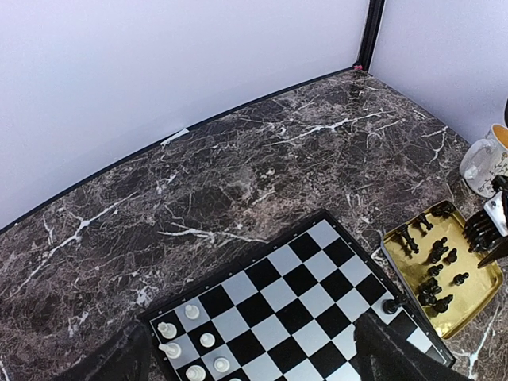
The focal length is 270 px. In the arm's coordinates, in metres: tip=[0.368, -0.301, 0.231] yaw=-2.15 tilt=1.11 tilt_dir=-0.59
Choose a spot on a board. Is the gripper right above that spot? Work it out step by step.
Board: at (279, 313)
Going straight down, the gripper lands at: (251, 364)
Offset right in the picture ≈ 0.032 m
Offset up in the picture ≈ 0.058 m
Picture right, in the arm's axes = (cos(yaw), sin(yaw)) = (cos(-2.15), sin(-2.15)) = (-0.547, -0.837)
Picture up, in the arm's axes = (-sin(yaw), cos(yaw)) = (0.837, -0.547)
Move = offset right × picture right + offset up × picture up = 0.032 × (-0.547, -0.837) + 0.058 × (0.837, -0.547) = (0.031, -0.059) m
New position = tip + move = (0.368, -0.301) + (0.031, -0.059) = (0.399, -0.360) m
Distance to move = √(0.031² + (-0.059)²) = 0.067 m
Lined up (within 0.02 m)? 0.067 ≥ 0.02, so no
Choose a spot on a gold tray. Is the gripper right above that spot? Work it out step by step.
Gold tray: at (473, 295)
Going straight down, the gripper lands at: (251, 364)
Offset right in the picture ≈ 0.323 m
Offset up in the picture ≈ 0.042 m
Picture right, in the arm's axes = (cos(yaw), sin(yaw)) = (cos(-2.15), sin(-2.15)) = (-0.547, -0.837)
Picture up, in the arm's axes = (-sin(yaw), cos(yaw)) = (0.837, -0.547)
Move = offset right × picture right + offset up × picture up = 0.323 × (-0.547, -0.837) + 0.042 × (0.837, -0.547) = (-0.142, -0.293) m
New position = tip + move = (0.368, -0.301) + (-0.142, -0.293) = (0.226, -0.594) m
Distance to move = √((-0.142)² + (-0.293)²) = 0.326 m
Lined up (within 0.02 m)? 0.326 ≥ 0.02, so no
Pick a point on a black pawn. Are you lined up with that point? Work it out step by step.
Black pawn: at (459, 278)
Going straight down, the gripper lands at: (251, 364)
Offset right in the picture ≈ 0.298 m
Offset up in the picture ≈ 0.072 m
Picture right, in the arm's axes = (cos(yaw), sin(yaw)) = (cos(-2.15), sin(-2.15)) = (-0.547, -0.837)
Picture up, in the arm's axes = (-sin(yaw), cos(yaw)) = (0.837, -0.547)
Move = offset right × picture right + offset up × picture up = 0.298 × (-0.547, -0.837) + 0.072 × (0.837, -0.547) = (-0.103, -0.289) m
New position = tip + move = (0.368, -0.301) + (-0.103, -0.289) = (0.265, -0.590) m
Distance to move = √((-0.103)² + (-0.289)²) = 0.307 m
Lined up (within 0.02 m)? 0.307 ≥ 0.02, so no
